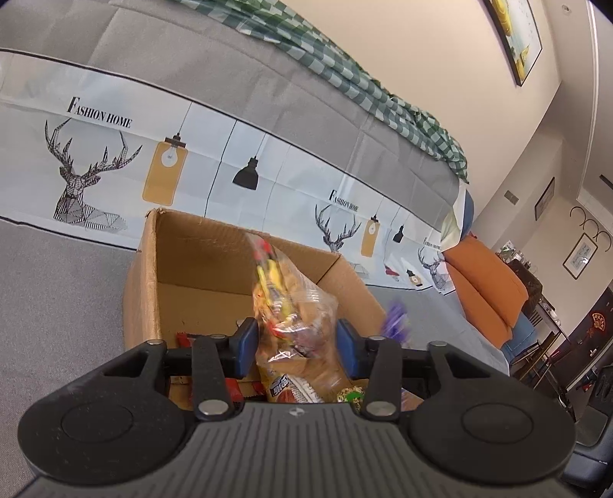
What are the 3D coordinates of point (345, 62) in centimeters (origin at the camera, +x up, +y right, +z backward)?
(45.7, 11.0, -55.3)

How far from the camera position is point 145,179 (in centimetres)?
43.7

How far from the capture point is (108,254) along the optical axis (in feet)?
1.063

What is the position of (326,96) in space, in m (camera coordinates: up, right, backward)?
(0.365, 0.063, -0.577)

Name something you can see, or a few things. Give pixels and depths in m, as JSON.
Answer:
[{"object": "orange cushion", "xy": [487, 284], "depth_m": 1.071}]

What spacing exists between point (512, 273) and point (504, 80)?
3.302 ft

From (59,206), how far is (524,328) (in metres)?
1.730

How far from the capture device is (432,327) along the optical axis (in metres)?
0.739

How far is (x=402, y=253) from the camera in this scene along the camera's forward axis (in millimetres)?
1005

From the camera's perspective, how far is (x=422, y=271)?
3.450 ft

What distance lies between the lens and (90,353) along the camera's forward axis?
21.9cm

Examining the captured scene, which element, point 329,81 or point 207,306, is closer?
point 207,306

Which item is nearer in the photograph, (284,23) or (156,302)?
(156,302)

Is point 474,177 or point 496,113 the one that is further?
point 474,177

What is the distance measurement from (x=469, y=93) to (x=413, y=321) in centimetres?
103.7

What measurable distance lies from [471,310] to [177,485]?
1.238m

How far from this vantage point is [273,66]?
0.478 m

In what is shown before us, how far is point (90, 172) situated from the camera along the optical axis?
36.8 cm
